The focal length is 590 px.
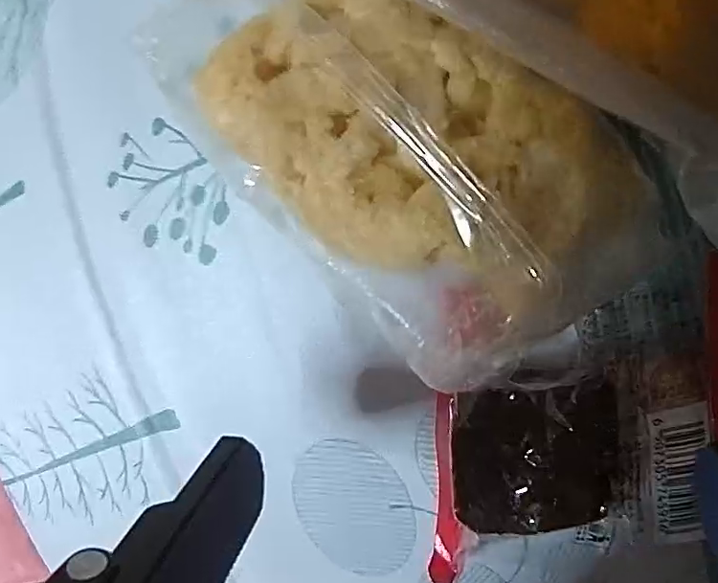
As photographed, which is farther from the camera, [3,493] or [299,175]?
[3,493]

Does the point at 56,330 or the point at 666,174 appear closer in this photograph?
the point at 666,174

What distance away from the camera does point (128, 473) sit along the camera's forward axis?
0.647 ft

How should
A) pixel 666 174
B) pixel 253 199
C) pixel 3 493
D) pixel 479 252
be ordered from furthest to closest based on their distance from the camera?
pixel 3 493 > pixel 253 199 > pixel 666 174 > pixel 479 252

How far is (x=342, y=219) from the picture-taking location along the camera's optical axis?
0.13 m

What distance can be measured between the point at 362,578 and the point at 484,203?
0.14 m

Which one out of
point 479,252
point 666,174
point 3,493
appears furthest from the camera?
point 3,493

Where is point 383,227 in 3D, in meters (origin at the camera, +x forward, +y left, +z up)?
(0.130, -0.005, 0.014)

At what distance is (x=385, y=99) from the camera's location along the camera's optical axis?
0.12 m

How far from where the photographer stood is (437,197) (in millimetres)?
124

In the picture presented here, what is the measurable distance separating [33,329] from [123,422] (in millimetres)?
48

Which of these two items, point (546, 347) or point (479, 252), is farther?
point (546, 347)

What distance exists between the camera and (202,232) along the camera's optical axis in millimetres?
179

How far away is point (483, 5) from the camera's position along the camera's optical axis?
103 mm

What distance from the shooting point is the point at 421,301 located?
138 millimetres

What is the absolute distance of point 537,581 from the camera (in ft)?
0.59

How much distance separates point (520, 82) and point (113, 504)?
19.7cm

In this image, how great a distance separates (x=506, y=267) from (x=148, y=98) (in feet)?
0.41

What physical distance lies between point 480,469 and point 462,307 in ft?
0.17

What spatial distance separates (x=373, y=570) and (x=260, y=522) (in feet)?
0.14

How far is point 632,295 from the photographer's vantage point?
159 mm

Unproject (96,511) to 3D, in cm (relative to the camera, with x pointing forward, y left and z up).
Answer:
(20.3, 10.5, -8.3)

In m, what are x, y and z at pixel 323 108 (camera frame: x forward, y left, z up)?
(0.128, 0.009, 0.040)
